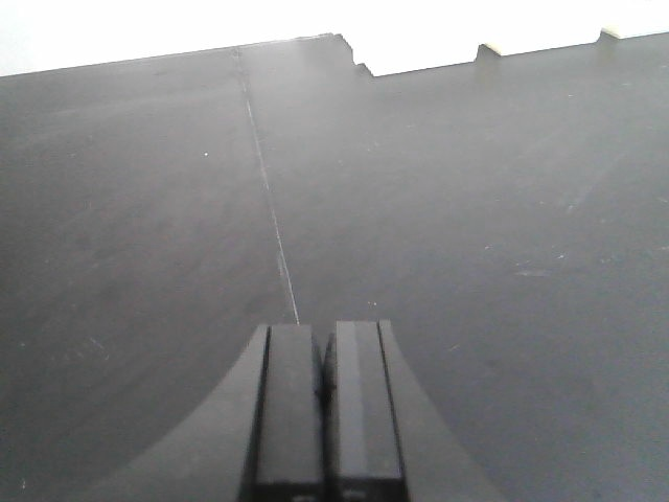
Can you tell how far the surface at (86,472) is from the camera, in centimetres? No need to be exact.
24 cm.
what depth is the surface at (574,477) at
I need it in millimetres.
223 mm.
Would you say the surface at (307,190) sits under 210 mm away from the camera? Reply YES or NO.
NO.
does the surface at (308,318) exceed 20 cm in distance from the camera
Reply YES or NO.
YES.
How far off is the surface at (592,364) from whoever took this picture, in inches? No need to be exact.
11 in.
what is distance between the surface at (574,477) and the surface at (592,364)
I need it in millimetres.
65 mm.
